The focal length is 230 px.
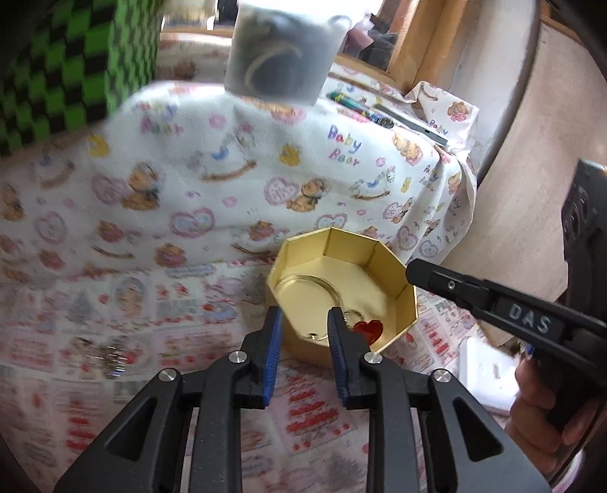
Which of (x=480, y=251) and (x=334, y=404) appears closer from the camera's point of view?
(x=334, y=404)

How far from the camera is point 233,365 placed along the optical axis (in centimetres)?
7.1

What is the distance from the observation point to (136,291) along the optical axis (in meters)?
0.16

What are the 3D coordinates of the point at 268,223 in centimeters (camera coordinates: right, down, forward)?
(-2.9, -2.6, 19.7)

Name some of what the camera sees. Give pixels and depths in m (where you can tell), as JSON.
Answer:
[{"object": "gold ring", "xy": [358, 316]}, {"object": "gold octagonal box", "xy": [387, 262], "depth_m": 0.213}]

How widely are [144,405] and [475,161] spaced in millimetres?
410

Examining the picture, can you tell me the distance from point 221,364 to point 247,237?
142 mm

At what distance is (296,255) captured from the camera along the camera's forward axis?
0.715 ft

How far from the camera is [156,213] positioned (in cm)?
14.5

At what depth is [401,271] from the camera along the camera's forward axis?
19.9 cm

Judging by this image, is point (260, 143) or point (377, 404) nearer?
point (377, 404)

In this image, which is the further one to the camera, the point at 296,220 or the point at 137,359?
the point at 296,220

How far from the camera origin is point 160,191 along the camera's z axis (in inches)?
5.30

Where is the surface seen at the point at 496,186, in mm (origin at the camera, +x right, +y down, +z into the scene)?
(271, -93, 230)

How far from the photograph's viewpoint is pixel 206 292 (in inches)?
7.18

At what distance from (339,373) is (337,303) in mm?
129

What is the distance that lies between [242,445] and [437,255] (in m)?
0.37

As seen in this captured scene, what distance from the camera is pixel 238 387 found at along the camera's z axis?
0.07 m
